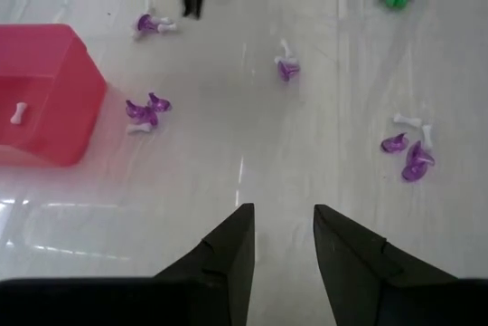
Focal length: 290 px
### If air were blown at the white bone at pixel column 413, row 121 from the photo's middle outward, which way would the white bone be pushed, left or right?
right

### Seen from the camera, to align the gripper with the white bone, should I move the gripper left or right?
right

